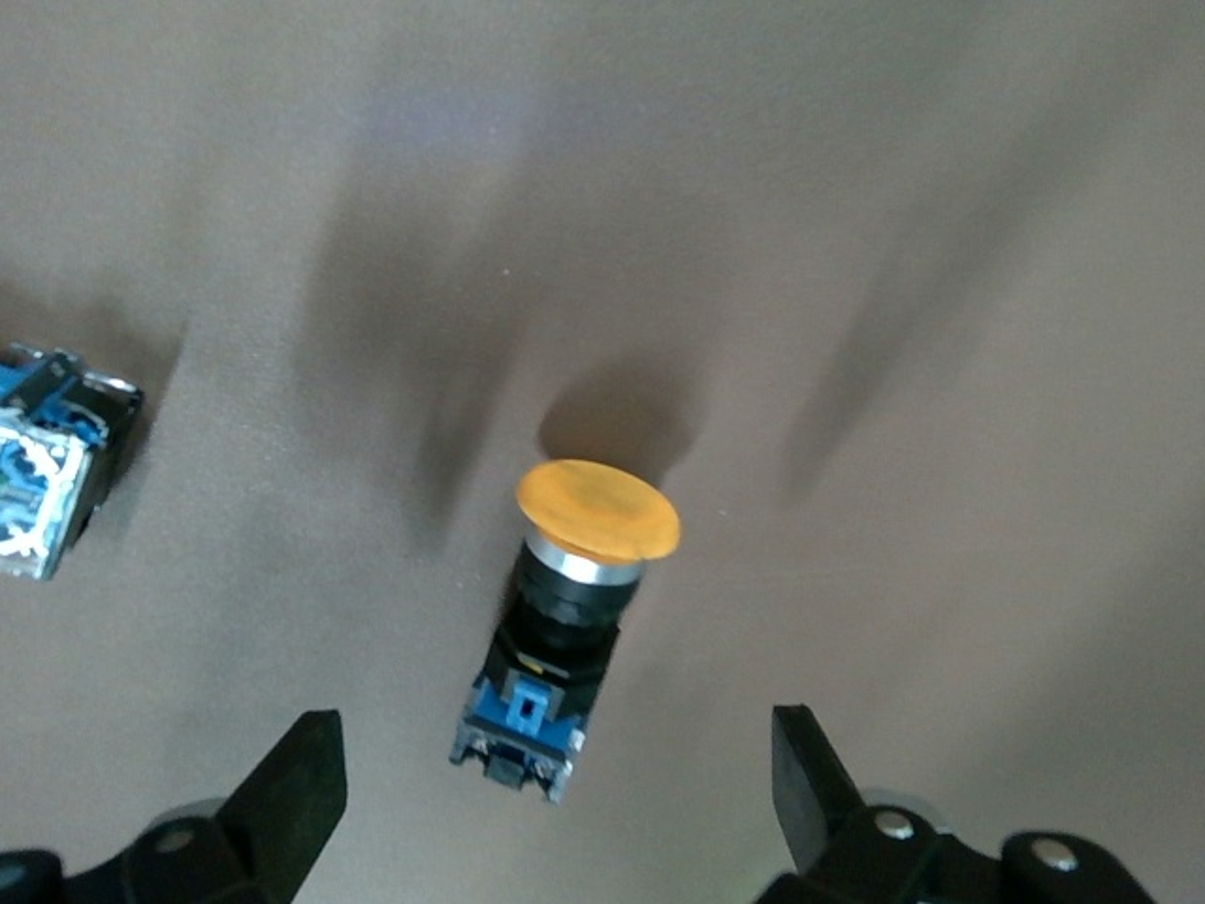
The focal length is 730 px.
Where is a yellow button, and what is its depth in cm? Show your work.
Position in the image: (599, 513)
Opposite edges: (518, 485), (678, 538)
Size in pixels = √((678 − 518)² + (538 − 485)²) = 169 px
Actual size ≈ 3.9 cm
Depth = focal length × actual size ÷ size in pixels = 730 × 3.9 ÷ 169 = 16.8 cm
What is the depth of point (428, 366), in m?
0.165
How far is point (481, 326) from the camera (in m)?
0.163
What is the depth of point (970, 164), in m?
0.163
